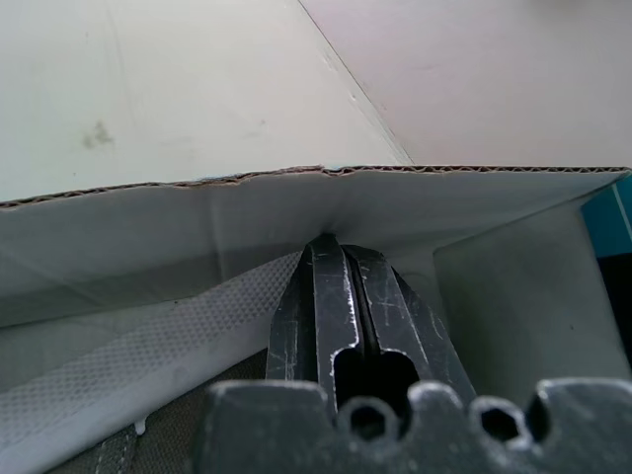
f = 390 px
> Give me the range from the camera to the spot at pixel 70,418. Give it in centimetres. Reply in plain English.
The camera is separated from the spot at pixel 70,418 by 8.7 centimetres.
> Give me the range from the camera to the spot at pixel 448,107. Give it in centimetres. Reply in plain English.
The camera is separated from the spot at pixel 448,107 by 18.4 centimetres.
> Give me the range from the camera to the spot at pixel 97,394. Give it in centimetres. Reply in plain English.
The camera is separated from the spot at pixel 97,394 by 8.9 centimetres.
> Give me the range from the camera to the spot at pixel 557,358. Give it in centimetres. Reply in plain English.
The camera is separated from the spot at pixel 557,358 by 9.9 centimetres.
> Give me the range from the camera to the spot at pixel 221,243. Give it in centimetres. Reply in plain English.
The camera is separated from the spot at pixel 221,243 by 8.4 centimetres.
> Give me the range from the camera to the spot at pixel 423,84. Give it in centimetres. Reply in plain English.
The camera is separated from the spot at pixel 423,84 by 18.5 centimetres.
